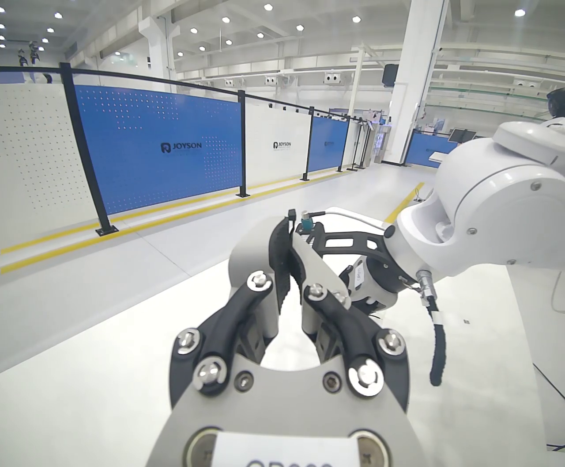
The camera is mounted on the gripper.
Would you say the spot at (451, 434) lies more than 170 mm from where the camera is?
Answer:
Yes.
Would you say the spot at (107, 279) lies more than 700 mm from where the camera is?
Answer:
Yes.
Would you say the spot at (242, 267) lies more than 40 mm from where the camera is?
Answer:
Yes.
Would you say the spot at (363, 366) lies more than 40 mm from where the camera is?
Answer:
Yes.
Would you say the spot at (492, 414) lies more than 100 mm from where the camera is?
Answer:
Yes.
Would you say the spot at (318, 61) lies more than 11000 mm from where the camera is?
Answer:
No.
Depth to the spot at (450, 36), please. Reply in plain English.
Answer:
I'd estimate 4016 mm.
